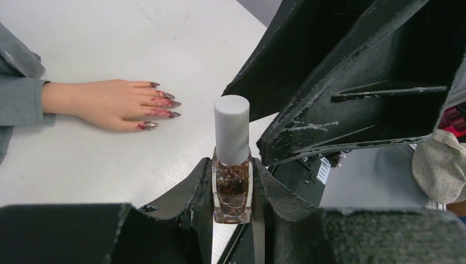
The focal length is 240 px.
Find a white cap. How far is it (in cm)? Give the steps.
Position in the image: (231, 129)
Endpoints: (231, 94), (231, 164)
Apparent size = 164 - 94 = 70 px
Actual size ≈ 3.3 cm
Depth = focal length * actual size / apparent size = 240 * 3.3 / 70 = 11.3 cm
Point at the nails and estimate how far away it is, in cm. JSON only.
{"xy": [175, 104], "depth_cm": 46.7}
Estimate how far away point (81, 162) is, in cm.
36.1
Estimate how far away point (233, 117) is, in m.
0.100
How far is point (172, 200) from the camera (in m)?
0.082
